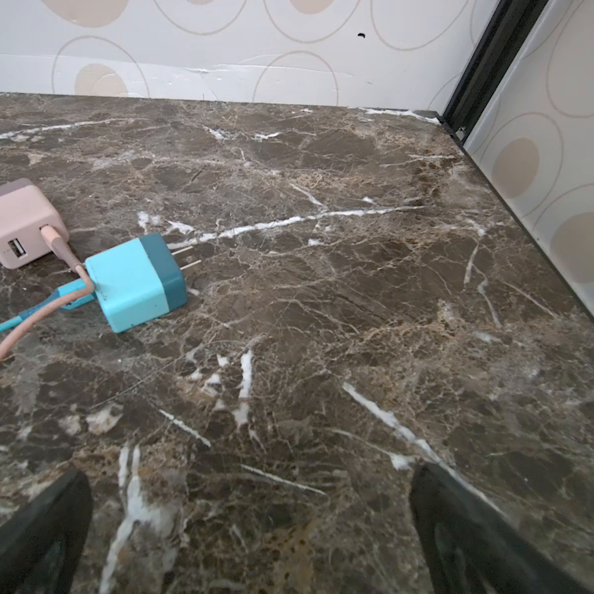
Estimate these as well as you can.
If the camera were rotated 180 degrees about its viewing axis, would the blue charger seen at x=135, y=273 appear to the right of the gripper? yes
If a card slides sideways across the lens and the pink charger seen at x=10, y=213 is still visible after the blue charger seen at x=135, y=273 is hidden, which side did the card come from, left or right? right
